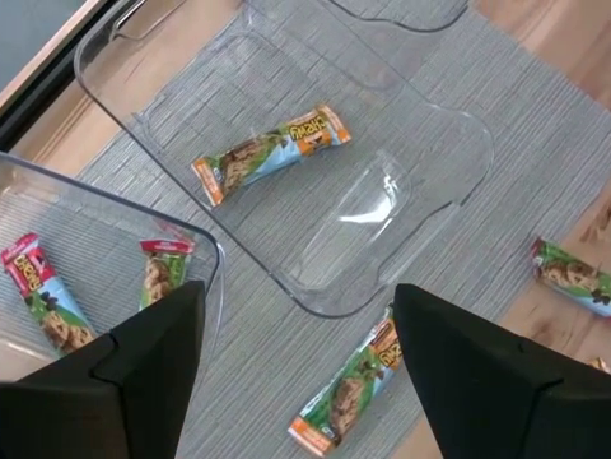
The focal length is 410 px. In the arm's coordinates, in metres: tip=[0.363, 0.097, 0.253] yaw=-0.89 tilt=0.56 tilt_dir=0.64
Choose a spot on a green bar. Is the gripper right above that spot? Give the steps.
Green bar: at (273, 151)
Going straight down, the gripper lands at: (275, 317)
Error right in the picture ≈ -0.002 m
Error up in the picture ≈ 0.137 m
Picture right, in the arm's axes = (cos(yaw), sin(yaw)) = (cos(-0.89), sin(-0.89)) = (0.629, -0.777)
Picture up, in the arm's axes = (-sin(yaw), cos(yaw)) = (0.777, 0.629)
Move = error right * picture right + error up * picture up = -0.002 * (0.629, -0.777) + 0.137 * (0.777, 0.629) = (0.105, 0.088) m
Goal = tip + move = (0.363, 0.097) + (0.105, 0.088) = (0.468, 0.185) m
Length of the move = sqrt(0.105^2 + 0.088^2) = 0.137 m
Lined up (within 0.02 m)? 0.137 >= 0.02, so no
